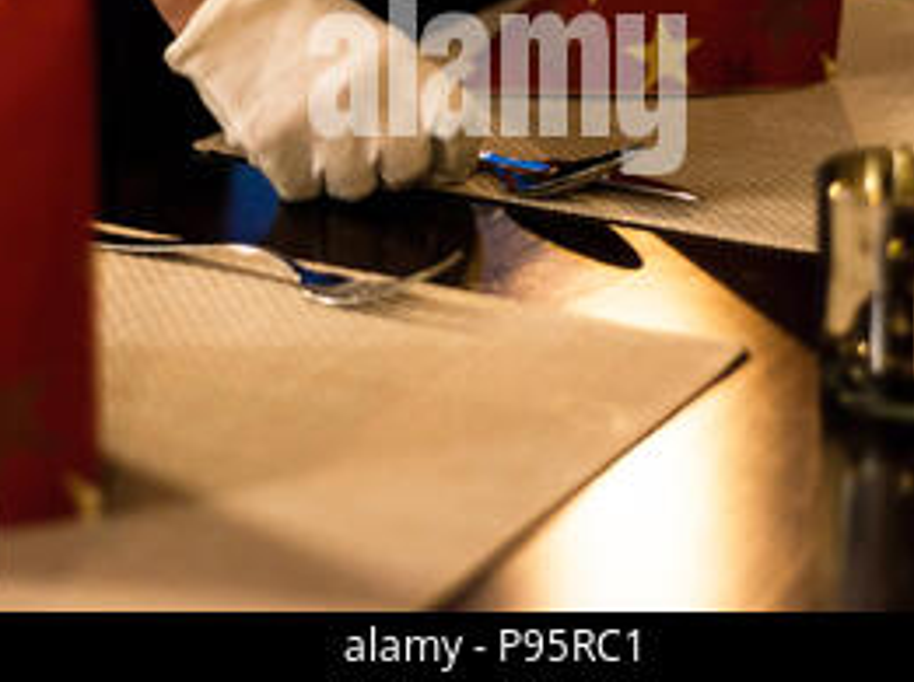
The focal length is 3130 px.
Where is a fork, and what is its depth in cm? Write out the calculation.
Location: (299, 271)
Opposite edges: (96, 239), (453, 267)
Span in the image = sqrt((453 - 96)^2 + (267 - 239)^2) = 358 px
Physical span ≈ 13.1 cm
Distance from the camera = focal length * physical span / span in the image = 3130 * 13.1 / 358 = 114.5 cm
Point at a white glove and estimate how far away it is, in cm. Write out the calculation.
Location: (302, 78)
Opposite edges: (197, 12), (471, 173)
Span in the image = sqrt((471 - 197)^2 + (173 - 12)^2) = 318 px
Physical span ≈ 12.5 cm
Distance from the camera = focal length * physical span / span in the image = 3130 * 12.5 / 318 = 123.0 cm
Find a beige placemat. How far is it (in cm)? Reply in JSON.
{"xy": [856, 110], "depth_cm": 135.9}
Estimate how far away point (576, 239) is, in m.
1.210
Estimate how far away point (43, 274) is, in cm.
97.7
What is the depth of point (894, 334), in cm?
104.7
